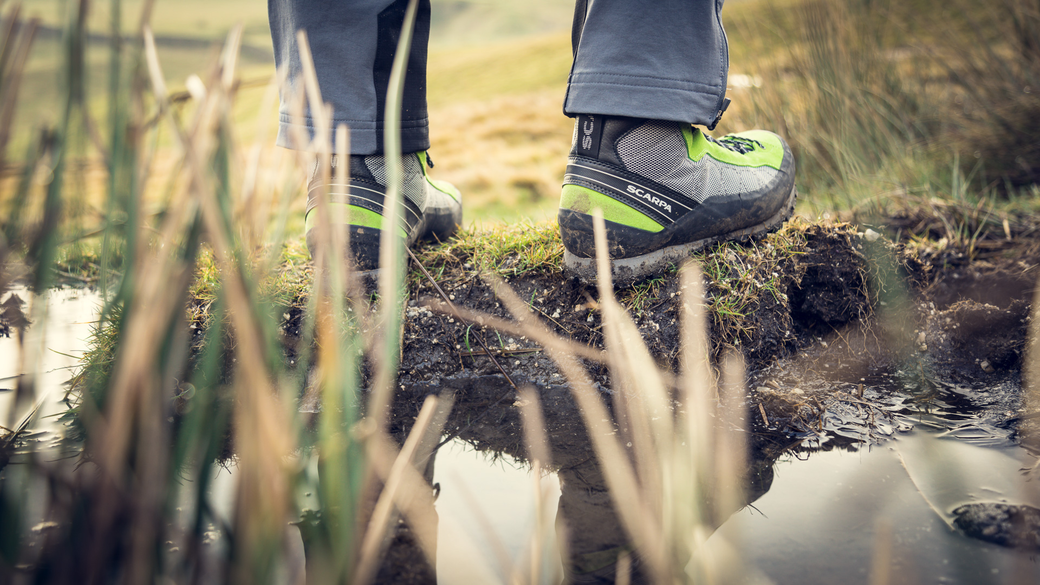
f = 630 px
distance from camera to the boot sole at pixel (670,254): 68.7cm.
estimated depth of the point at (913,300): 72.1cm.
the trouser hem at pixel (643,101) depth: 62.3cm.
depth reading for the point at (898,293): 72.5cm.
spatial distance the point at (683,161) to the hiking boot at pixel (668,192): 3.7cm.
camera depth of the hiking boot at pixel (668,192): 66.2cm.
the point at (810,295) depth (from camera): 71.1cm.
